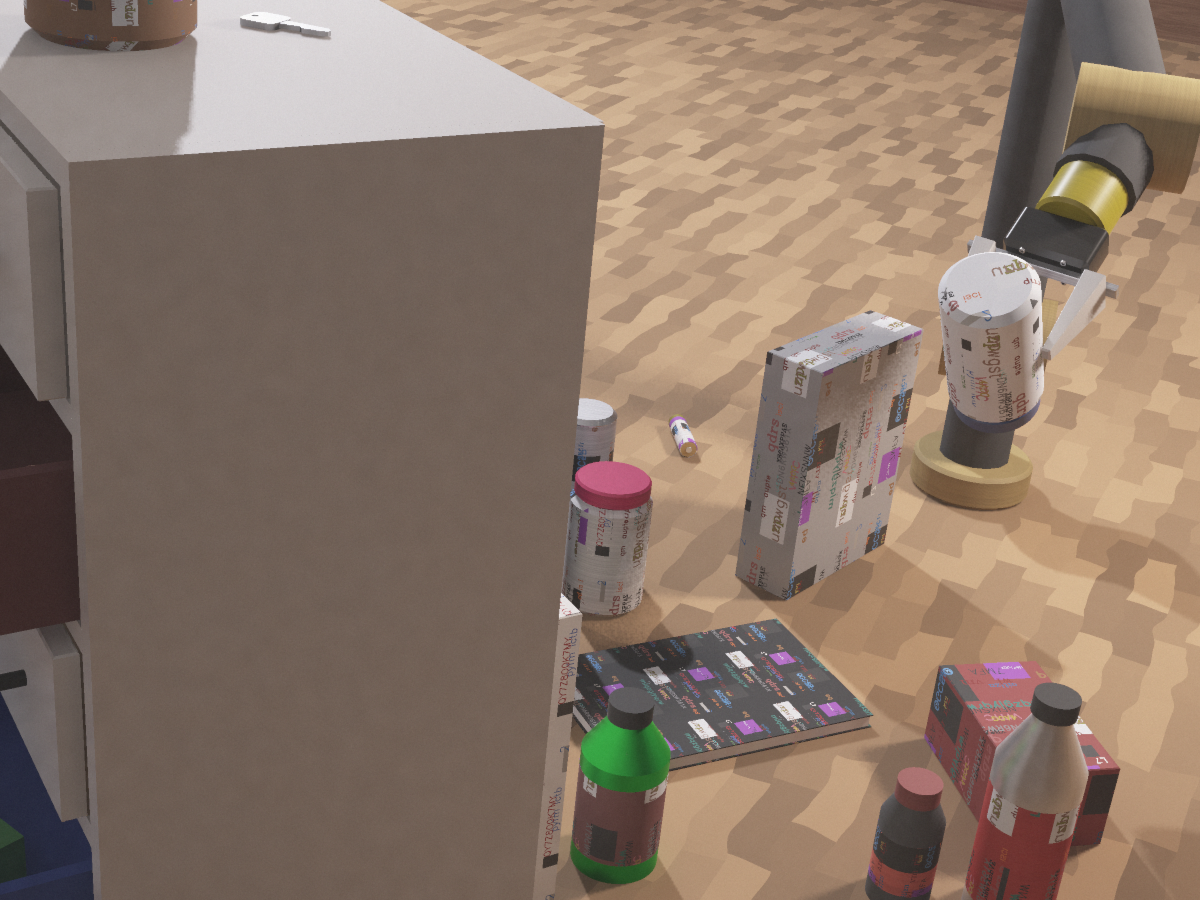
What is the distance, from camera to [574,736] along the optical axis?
1303mm

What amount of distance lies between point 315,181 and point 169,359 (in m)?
0.10

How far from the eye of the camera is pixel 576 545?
4.717ft

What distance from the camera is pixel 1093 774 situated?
121.0 centimetres

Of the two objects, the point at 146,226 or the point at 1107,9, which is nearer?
the point at 146,226

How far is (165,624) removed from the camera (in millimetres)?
767

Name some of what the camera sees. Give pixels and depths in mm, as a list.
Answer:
- box (826, 451): 1471 mm
- battery (682, 435): 1760 mm

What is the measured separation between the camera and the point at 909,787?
112.6 centimetres

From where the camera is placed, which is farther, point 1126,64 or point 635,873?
point 1126,64

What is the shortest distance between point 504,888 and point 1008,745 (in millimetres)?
357

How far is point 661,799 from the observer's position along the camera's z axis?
114.4cm

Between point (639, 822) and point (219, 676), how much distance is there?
1.384 ft

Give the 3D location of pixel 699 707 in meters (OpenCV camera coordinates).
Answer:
(0.077, 0.198, 1.332)

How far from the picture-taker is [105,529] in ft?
2.40

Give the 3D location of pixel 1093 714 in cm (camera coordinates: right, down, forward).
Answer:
(39.8, 21.3, 139.5)

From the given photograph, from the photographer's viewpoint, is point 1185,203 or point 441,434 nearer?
point 441,434

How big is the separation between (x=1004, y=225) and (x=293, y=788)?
101.1 centimetres

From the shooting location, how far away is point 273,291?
2.378ft
